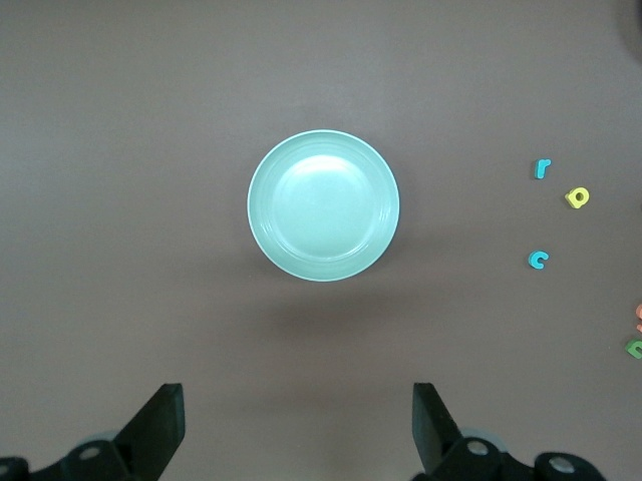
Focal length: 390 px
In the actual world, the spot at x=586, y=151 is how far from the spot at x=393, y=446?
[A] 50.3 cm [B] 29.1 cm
A
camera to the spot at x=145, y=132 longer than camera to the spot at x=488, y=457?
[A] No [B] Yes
B
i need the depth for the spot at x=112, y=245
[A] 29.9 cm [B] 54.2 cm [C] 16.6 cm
B
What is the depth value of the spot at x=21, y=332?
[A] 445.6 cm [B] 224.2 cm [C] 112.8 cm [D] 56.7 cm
D
